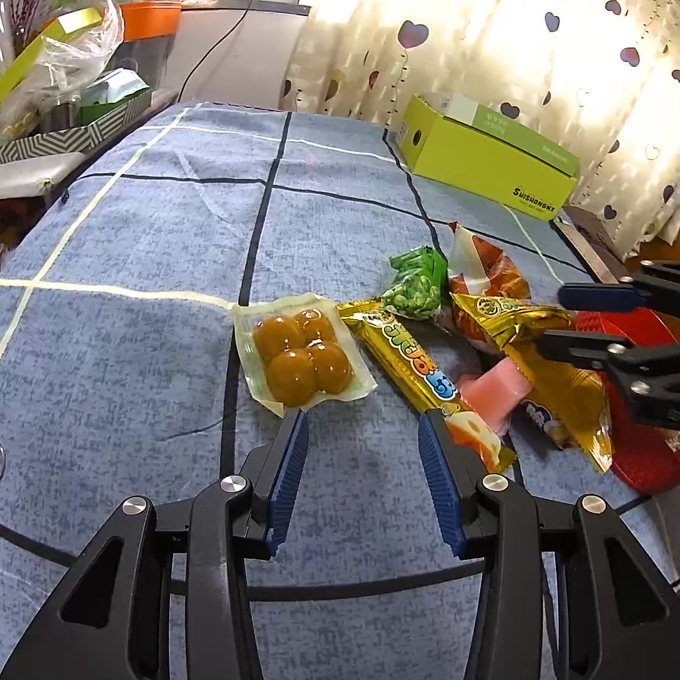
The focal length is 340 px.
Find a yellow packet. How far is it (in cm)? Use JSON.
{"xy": [425, 386], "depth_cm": 17.6}
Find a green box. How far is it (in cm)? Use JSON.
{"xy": [456, 141], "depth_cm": 38.8}
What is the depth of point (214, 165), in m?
0.293
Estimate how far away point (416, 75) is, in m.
0.539
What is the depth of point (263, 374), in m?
0.167
